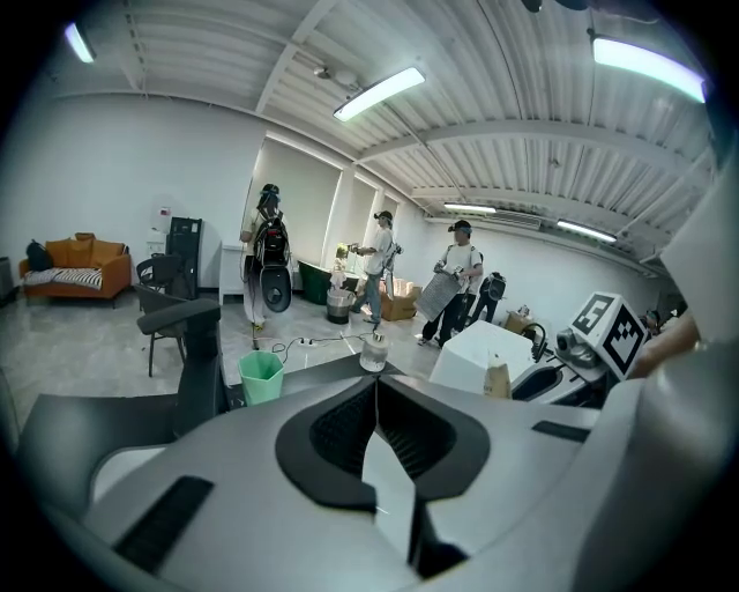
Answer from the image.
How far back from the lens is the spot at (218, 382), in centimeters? 18.0 cm
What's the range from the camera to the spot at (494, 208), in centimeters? 289.1 cm
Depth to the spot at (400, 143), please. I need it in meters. 2.149 m
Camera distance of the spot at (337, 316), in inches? 91.3 in
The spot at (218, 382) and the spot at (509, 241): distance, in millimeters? 5213 mm
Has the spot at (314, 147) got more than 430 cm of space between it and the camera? No
